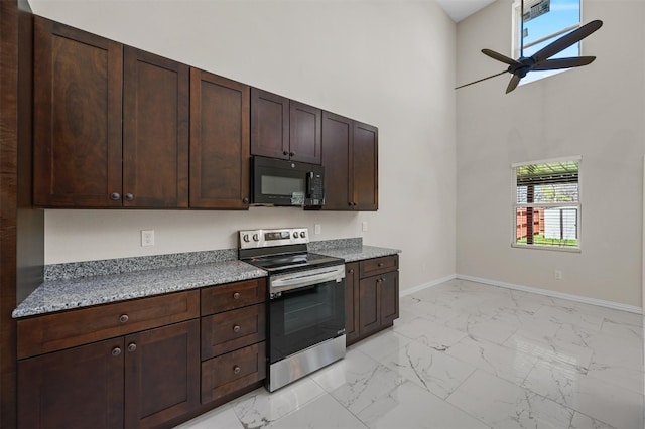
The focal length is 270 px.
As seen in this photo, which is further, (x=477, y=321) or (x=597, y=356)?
(x=477, y=321)

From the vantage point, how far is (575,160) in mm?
4168

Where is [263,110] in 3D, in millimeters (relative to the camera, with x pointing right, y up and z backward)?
(-509, 900, -2346)

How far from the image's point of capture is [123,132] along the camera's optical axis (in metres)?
1.71

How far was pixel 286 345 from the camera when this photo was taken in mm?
2121

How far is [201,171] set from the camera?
2.02m

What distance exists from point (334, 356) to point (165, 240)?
1753 millimetres

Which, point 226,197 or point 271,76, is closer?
point 226,197

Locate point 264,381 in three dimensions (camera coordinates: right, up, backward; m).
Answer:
(-0.45, -1.30, -2.11)

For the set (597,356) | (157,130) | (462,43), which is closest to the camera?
(157,130)

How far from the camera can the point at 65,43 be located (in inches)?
61.0

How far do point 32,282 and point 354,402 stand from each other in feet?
6.97

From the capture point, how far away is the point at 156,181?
6.04ft

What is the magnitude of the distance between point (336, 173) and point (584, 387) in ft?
8.96

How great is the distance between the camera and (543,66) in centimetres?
286

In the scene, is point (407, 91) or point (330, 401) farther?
point (407, 91)

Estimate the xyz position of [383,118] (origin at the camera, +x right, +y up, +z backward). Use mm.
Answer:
(912, 1439, -4066)

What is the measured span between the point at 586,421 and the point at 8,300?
11.0 ft

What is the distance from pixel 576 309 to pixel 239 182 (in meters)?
4.81

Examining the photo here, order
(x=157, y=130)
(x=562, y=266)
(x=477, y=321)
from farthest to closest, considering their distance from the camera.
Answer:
(x=562, y=266) > (x=477, y=321) > (x=157, y=130)

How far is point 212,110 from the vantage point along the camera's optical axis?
207 centimetres

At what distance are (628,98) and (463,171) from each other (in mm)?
2330

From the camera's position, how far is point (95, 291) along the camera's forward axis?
1500mm
